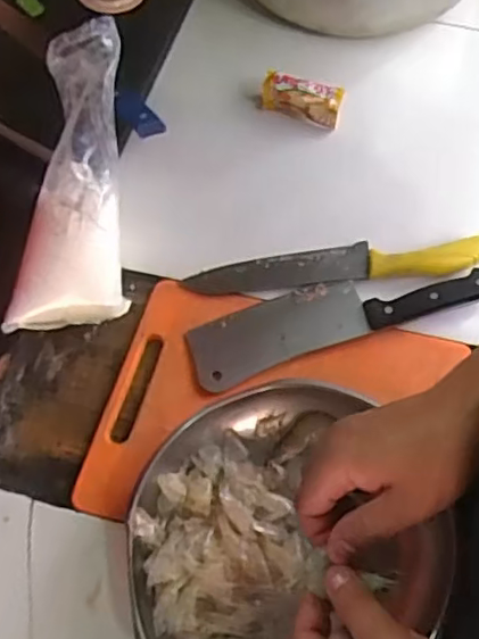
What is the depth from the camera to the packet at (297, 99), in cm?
71.3
